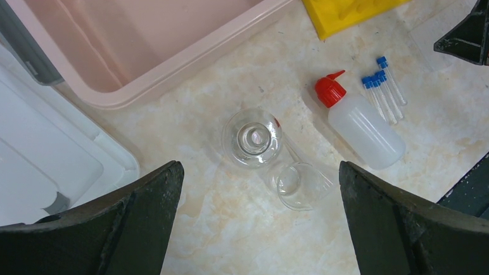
> Sweeping the white lid away from the white squeeze bottle at (355,120) means moving it which way in the image, right or left?
Options: right | left
left
> Which way should I push the white squeeze bottle at (355,120) to get it farther from the white lid: left or right, from the camera's view?
Options: right | left
right
> Cropping away the half of the image without the part of the pink bin at (129,35), which half would be kept, right or left?
Options: left | right
left
